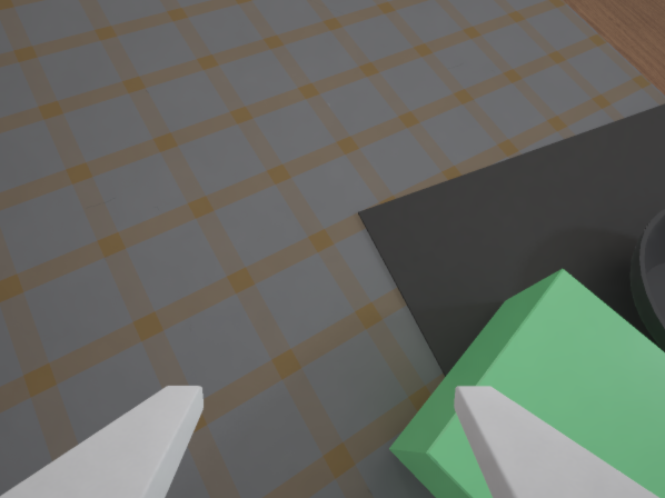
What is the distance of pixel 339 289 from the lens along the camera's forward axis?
0.838 ft

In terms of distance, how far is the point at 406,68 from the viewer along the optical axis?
0.34 m

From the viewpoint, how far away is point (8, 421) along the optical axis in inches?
8.02

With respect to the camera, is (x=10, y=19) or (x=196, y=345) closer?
(x=196, y=345)

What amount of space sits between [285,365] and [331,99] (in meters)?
0.20

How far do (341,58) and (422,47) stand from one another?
0.07 meters

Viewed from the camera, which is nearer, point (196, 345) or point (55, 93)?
point (196, 345)

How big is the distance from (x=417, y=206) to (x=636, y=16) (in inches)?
68.36

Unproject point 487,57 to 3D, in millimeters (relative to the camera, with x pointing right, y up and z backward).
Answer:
(134, 166, -360)

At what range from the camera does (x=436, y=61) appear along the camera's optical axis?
349 millimetres

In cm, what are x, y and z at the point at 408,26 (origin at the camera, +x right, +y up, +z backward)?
(6.6, 19.5, -36.3)

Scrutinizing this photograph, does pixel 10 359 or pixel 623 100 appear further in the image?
pixel 623 100

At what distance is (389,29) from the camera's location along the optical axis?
1.173 ft

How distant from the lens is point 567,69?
0.37 m

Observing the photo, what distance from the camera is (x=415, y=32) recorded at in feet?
1.18

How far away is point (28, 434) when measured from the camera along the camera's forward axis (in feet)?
0.67

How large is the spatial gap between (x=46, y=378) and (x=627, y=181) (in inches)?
16.00
